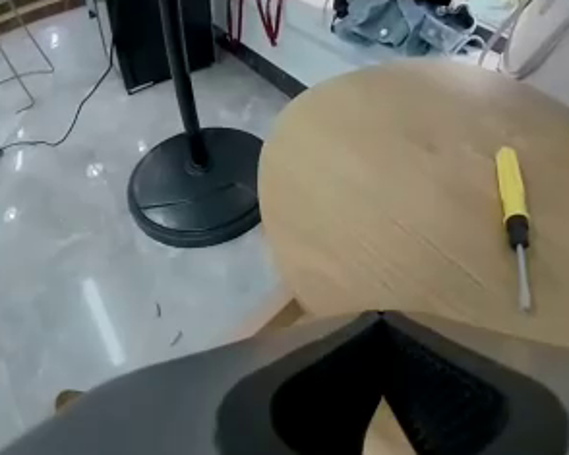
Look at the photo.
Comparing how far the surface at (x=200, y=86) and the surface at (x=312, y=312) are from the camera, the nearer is the surface at (x=312, y=312).
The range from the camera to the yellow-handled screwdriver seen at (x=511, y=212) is 17 cm.
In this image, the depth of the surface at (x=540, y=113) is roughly 28 cm.
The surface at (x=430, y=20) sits 44 cm from the camera.
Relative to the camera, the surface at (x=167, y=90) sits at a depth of 112 cm.
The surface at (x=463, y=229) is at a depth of 18 cm.
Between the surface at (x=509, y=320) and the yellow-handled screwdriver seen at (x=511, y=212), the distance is 8 cm.
